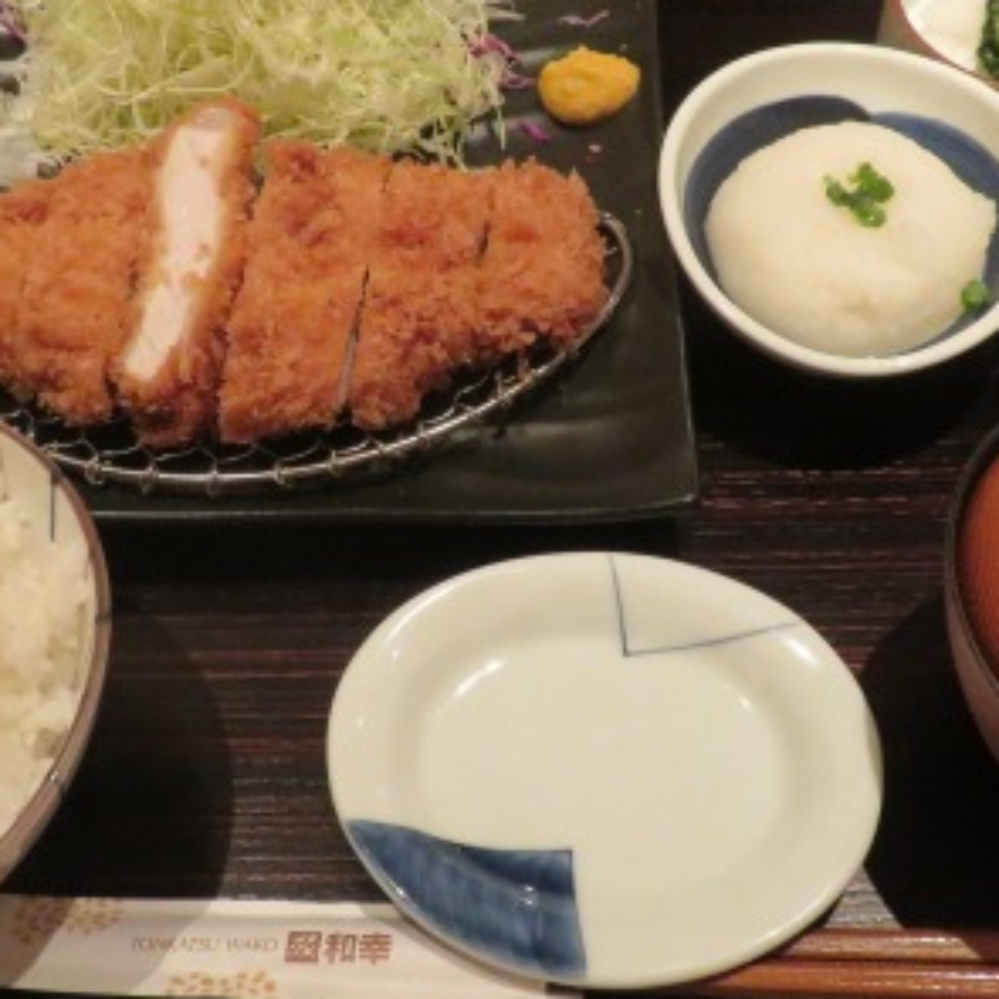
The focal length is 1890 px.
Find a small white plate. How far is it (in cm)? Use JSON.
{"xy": [604, 770], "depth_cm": 42.5}
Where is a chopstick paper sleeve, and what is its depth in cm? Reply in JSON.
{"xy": [238, 956], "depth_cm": 39.9}
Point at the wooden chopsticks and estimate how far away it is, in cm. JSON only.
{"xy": [966, 976], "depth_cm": 39.4}
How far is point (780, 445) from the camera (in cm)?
49.7
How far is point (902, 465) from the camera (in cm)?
49.3
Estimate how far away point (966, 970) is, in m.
0.395
